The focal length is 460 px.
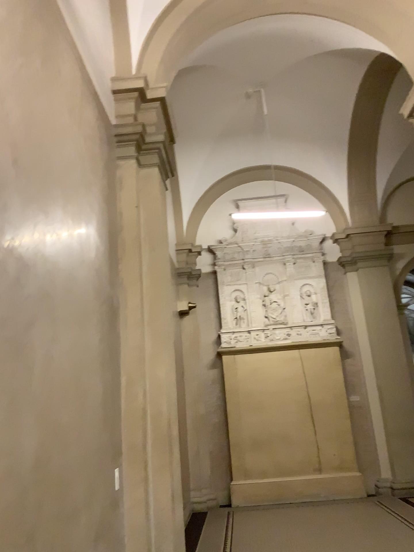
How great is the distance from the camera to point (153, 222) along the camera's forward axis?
436cm

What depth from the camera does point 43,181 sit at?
8.11 feet

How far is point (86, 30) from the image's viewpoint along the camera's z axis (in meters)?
3.64

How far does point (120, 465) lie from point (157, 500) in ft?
1.65

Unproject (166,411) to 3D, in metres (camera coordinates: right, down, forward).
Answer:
(-0.36, 1.18, 3.94)

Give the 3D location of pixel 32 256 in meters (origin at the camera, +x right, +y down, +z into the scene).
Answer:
(-0.86, -0.09, 2.25)

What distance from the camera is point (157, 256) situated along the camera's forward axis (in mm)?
4285

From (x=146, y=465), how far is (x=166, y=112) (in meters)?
3.35

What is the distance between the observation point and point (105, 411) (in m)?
3.37

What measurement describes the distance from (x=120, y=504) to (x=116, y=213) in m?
2.37

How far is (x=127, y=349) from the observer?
12.6 feet

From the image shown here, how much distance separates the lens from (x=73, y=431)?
259 cm

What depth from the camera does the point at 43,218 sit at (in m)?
2.44

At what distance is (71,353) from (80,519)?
3.01ft

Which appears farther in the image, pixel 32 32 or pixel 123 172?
pixel 123 172

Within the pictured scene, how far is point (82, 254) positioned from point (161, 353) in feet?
4.36

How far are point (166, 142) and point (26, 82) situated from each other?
2.39 meters

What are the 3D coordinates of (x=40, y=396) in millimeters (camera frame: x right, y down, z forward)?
(-797, 584, 2199)

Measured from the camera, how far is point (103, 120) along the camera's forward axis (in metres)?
4.09
